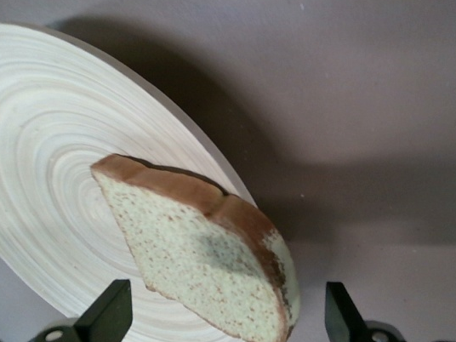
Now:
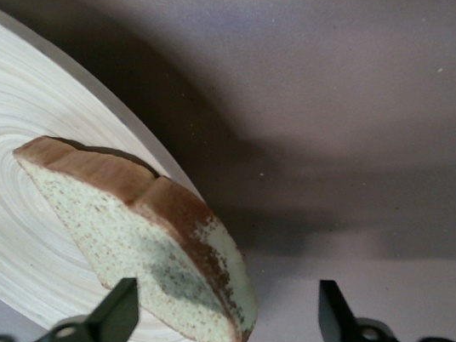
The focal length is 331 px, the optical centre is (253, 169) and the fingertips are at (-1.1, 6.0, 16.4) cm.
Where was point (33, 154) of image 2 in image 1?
[111, 169]
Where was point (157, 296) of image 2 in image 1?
[209, 296]
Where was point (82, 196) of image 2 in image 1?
[156, 208]
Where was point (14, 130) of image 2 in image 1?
[86, 147]
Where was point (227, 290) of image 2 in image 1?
[283, 289]
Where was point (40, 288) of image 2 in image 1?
[80, 289]
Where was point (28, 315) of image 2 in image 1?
[66, 314]
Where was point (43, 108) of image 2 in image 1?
[122, 131]
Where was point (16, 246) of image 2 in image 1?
[63, 249]
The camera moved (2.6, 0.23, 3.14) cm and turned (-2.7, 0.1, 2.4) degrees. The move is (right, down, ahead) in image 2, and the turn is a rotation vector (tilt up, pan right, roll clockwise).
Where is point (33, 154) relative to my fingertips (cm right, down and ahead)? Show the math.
Match in image 1: (111, 169)
Lens distortion: small
With the camera's turn undone = (111, 169) rotated by (2.7, -0.1, -2.4) degrees = (110, 159)
Disparity in x = 110 - 33 = 77 px
Pixels from centre = 110 - 253 = -143 px
Depth = (focal length × move right - pixels from centre × move ahead) / disparity = (331 × 2.6 - (-143) × 3.14) / 77 = (860.6 - (-449.02)) / 77 = 1309.62 / 77 = 17.0 cm
Right of the camera = (x - centre x) × depth / focal length = (33 - 253) × 17.0 / 331 = -11.3 cm
Down from the camera = (y - centre y) × depth / focal length = (154 - 169) × 17.0 / 331 = -0.8 cm
From the fingertips = (right, down, depth) - fingertips = (-11.3, -0.8, 17.0) - (-1.1, 6.0, 16.4) = (-10.2, -6.8, 0.6) cm
Between the fingers? no
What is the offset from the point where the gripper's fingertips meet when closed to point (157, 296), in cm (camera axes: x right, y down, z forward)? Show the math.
Match in image 1: (209, 296)
Lens distortion: small
With the camera's turn undone = (209, 296) rotated by (2.7, -0.1, -2.4) degrees = (214, 280)
Disparity in x = 214 - 157 = 57 px
Pixels from centre = 214 - 253 = -39 px
Depth = (focal length × move right - pixels from centre × move ahead) / disparity = (331 × 2.6 - (-39) × 3.14) / 57 = (860.6 - (-122.46)) / 57 = 983.06 / 57 = 17.2 cm
Right of the camera = (x - centre x) × depth / focal length = (157 - 253) × 17.2 / 331 = -5.0 cm
Down from the camera = (y - centre y) × depth / focal length = (296 - 169) × 17.2 / 331 = 6.6 cm
From the fingertips = (right, down, depth) - fingertips = (-5.0, 6.6, 17.2) - (-1.1, 6.0, 16.4) = (-3.9, 0.6, 0.8) cm
Between the fingers? maybe
